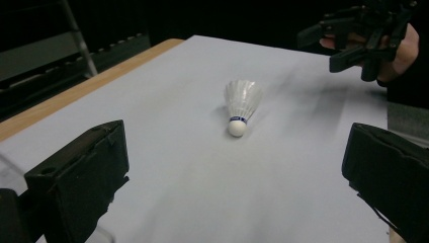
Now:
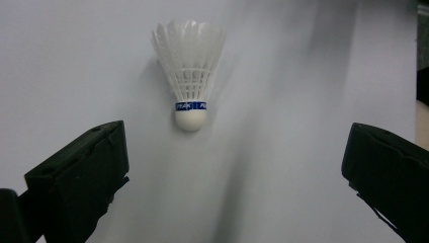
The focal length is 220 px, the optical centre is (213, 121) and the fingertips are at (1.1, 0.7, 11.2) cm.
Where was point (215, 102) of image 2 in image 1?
[252, 129]
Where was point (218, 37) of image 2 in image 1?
[258, 91]
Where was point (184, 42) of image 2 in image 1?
[241, 88]
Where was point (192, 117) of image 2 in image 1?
[238, 125]
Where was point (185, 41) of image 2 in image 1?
[242, 88]
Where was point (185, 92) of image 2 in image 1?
[237, 113]
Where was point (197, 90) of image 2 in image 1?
[243, 113]
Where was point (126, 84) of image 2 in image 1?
[203, 114]
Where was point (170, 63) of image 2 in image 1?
[232, 98]
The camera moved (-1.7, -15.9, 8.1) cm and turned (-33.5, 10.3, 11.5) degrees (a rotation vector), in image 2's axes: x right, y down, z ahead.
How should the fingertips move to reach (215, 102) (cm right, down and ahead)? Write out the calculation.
Same point in image 1: (252, 129)
Lens distortion: small
Corrected for the turn = (252, 129) rotated by (33.5, -10.3, -11.5) degrees = (201, -17)
Shift in y = -17 - 102 = -119 px
Pixels from centre = -17 - 121 = -138 px
Depth = (focal length * move down - pixels from centre * move ahead) / shift = (220 * (-15.9) - (-138) * 8.1) / (-119) = (-3498 - (-1117.8)) / (-119) = -2380.2 / (-119) = 20.0 cm
Right of the camera = (x - centre x) * depth / focal length = (215 - 213) * 20.0 / 220 = 0.2 cm
Down from the camera = (y - centre y) * depth / focal length = (102 - 121) * 20.0 / 220 = -1.7 cm
Offset = (right, down, depth) - fingertips = (0.2, -1.7, 20.0) - (1.1, 0.7, 11.2) = (-0.9, -2.4, 8.8) cm
Between the fingers? no
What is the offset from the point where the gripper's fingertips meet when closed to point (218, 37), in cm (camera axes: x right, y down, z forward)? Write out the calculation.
Same point in image 1: (258, 91)
Lens distortion: small
Corrected for the turn = (258, 91) rotated by (33.5, -10.3, -11.5) degrees = (200, -77)
Shift in y = -77 - 37 = -114 px
Pixels from centre = -77 - 121 = -198 px
Depth = (focal length * move down - pixels from centre * move ahead) / shift = (220 * (-15.9) - (-198) * 8.1) / (-114) = (-3498 - (-1603.8)) / (-114) = -1894.2 / (-114) = 16.6 cm
Right of the camera = (x - centre x) * depth / focal length = (218 - 213) * 16.6 / 220 = 0.4 cm
Down from the camera = (y - centre y) * depth / focal length = (37 - 121) * 16.6 / 220 = -6.3 cm
Offset = (right, down, depth) - fingertips = (0.4, -6.3, 16.6) - (1.1, 0.7, 11.2) = (-0.7, -7.0, 5.4) cm
Between the fingers? no
